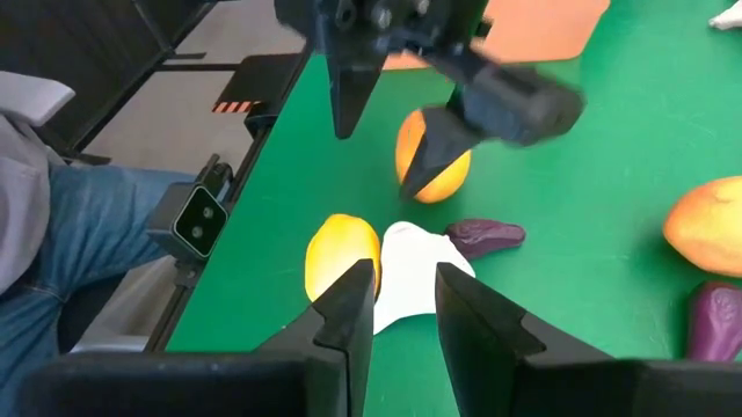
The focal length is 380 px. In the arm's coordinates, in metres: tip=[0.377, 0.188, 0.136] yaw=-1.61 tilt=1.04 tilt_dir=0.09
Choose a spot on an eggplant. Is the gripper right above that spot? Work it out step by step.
Eggplant: at (480, 236)
Going straight down, the gripper lands at: (439, 387)
Offset right in the picture ≈ 0.037 m
Offset up in the picture ≈ 0.086 m
Picture right, in the arm's axes = (cos(yaw), sin(yaw)) = (cos(-1.61), sin(-1.61)) = (-0.039, -0.999)
Picture up, in the arm's axes = (-sin(yaw), cos(yaw)) = (0.999, -0.039)
Move = offset right · picture right + offset up · picture up = 0.037 · (-0.039, -0.999) + 0.086 · (0.999, -0.039) = (0.084, -0.040) m
Goal = tip + move = (0.377, 0.188) + (0.084, -0.040) = (0.461, 0.148) m
Distance to move = √(0.084² + (-0.040)²) = 0.093 m
Lined up (within 0.02 m)? 0.093 ≥ 0.02, so no
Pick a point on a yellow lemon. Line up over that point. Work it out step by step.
Yellow lemon: at (343, 242)
Going straight down, the gripper lands at: (439, 387)
Offset right in the picture ≈ -0.046 m
Offset up in the picture ≈ 0.070 m
Picture right, in the arm's axes = (cos(yaw), sin(yaw)) = (cos(-1.61), sin(-1.61)) = (-0.039, -0.999)
Picture up, in the arm's axes = (-sin(yaw), cos(yaw)) = (0.999, -0.039)
Move = offset right · picture right + offset up · picture up = -0.046 · (-0.039, -0.999) + 0.070 · (0.999, -0.039) = (0.072, 0.043) m
Goal = tip + move = (0.377, 0.188) + (0.072, 0.043) = (0.449, 0.231) m
Distance to move = √(0.072² + 0.043²) = 0.084 m
Lined up before the move (within 0.02 m)? 0.084 ≥ 0.02, so no
